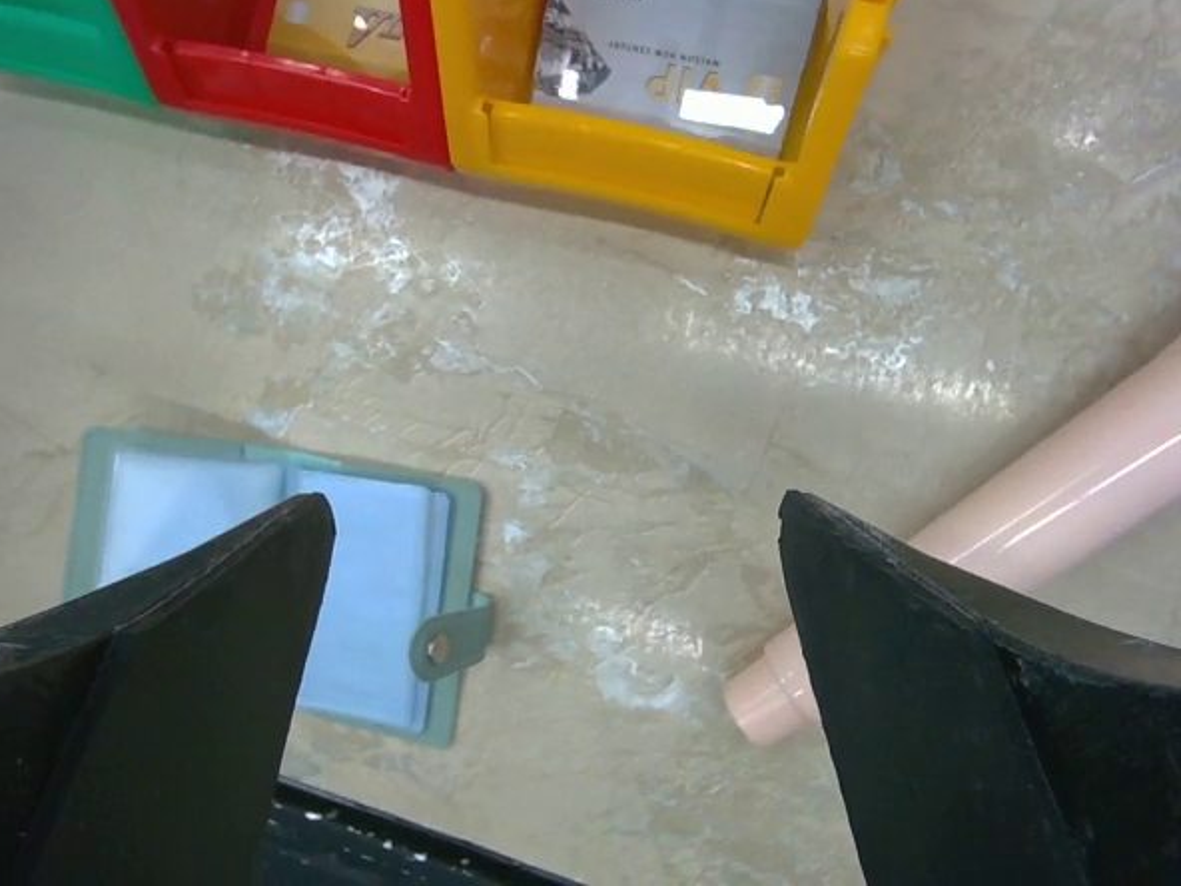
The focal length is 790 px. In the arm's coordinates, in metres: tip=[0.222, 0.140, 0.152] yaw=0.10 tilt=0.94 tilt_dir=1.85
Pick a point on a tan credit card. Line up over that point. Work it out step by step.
Tan credit card: pixel (336, 18)
Spot straight below the gripper: (647, 485)
Error right in the image ≈ -0.118 m
Error up in the image ≈ 0.181 m
Image right, in the arm's axes = (cos(yaw), sin(yaw)) = (cos(0.10), sin(0.10)) = (0.995, 0.100)
Image up, in the arm's axes = (-sin(yaw), cos(yaw)) = (-0.100, 0.995)
Move = error right * image right + error up * image up = -0.118 * (0.995, 0.100) + 0.181 * (-0.100, 0.995) = (-0.136, 0.168) m
Goal = tip + move = (0.222, 0.140) + (-0.136, 0.168) = (0.086, 0.308) m
Distance to move = sqrt((-0.136)^2 + 0.168^2) = 0.216 m
Lined up already (within 0.02 m)? 0.216 >= 0.02, so no
